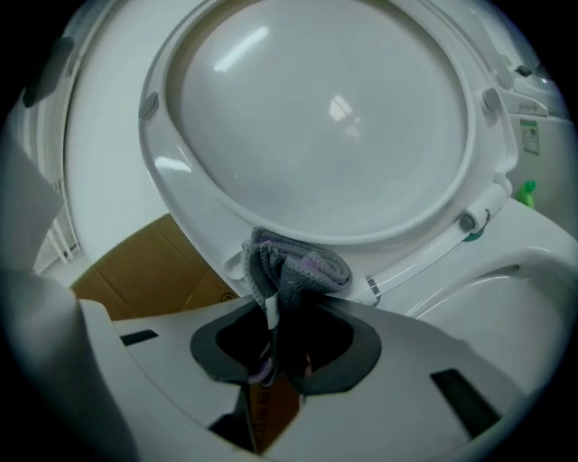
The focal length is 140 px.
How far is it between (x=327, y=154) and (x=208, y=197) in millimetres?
102

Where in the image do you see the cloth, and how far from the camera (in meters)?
[297,270], 0.087 meters

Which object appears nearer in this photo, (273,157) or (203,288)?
(273,157)

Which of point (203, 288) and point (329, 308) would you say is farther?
point (203, 288)

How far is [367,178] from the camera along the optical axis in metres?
0.09

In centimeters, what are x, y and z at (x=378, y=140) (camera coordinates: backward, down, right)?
(-8.0, -6.6, 6.7)

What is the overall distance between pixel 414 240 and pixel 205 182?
0.650ft

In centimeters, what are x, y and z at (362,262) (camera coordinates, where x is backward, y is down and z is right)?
(-11.7, 3.2, 6.9)

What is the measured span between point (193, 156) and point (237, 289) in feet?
0.42

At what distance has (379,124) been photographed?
76 mm

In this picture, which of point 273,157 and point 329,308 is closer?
point 329,308

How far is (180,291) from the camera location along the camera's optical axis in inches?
5.93

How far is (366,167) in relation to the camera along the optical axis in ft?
0.30

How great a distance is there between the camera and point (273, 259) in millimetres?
92

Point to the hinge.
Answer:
(469, 222)

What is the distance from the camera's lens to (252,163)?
9.9 cm

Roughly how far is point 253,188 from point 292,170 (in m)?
0.03

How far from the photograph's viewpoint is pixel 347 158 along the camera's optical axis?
0.296ft

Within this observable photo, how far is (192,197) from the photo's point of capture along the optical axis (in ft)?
0.35
